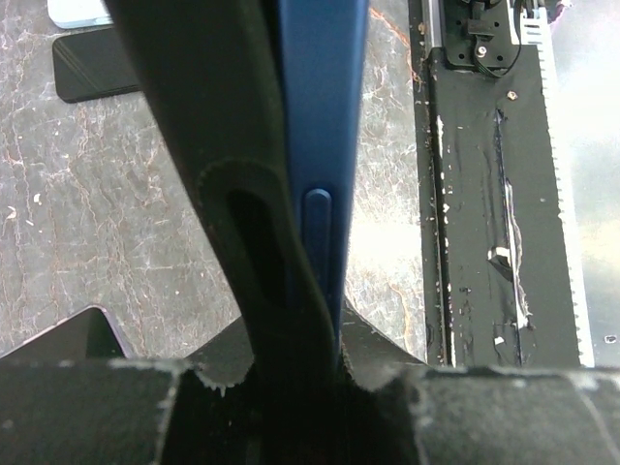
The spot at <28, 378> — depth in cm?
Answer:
About 3.4 cm.
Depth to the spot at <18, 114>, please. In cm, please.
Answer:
About 39.2 cm.
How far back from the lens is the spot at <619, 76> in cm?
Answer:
About 43.6 cm.
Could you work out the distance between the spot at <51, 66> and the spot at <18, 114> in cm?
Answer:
About 5.8 cm.
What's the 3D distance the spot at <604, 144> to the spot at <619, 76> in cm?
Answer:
About 8.4 cm.
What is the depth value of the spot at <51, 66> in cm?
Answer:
About 40.5 cm.
